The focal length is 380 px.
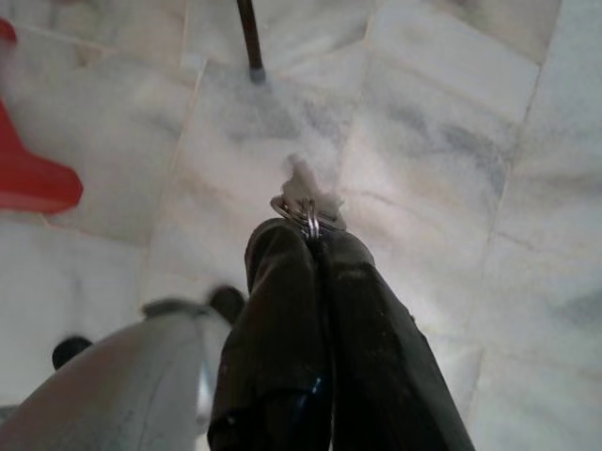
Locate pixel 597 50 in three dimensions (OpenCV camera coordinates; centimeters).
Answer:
(54.2, -31.0, 68.8)

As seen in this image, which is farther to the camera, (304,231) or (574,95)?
(574,95)

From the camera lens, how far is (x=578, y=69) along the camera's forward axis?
683 mm

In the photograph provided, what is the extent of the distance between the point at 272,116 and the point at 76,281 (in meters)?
0.425

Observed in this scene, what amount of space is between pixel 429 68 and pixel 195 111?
1.363ft

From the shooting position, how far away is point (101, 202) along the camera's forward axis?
2.065 ft

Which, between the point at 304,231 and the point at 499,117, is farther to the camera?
the point at 499,117

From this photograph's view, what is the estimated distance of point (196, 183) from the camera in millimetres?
637

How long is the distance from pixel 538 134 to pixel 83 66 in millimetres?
803

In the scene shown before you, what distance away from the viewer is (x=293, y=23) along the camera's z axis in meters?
0.654

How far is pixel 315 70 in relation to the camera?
2.140 ft

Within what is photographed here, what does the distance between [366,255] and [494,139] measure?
2.276 ft

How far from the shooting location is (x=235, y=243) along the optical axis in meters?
0.634

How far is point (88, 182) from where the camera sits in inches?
24.85

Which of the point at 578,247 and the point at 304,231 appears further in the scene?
the point at 578,247

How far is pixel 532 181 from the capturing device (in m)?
0.667

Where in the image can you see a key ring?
(304, 207)

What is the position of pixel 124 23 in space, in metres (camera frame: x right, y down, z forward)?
(-0.299, -0.336, 0.643)
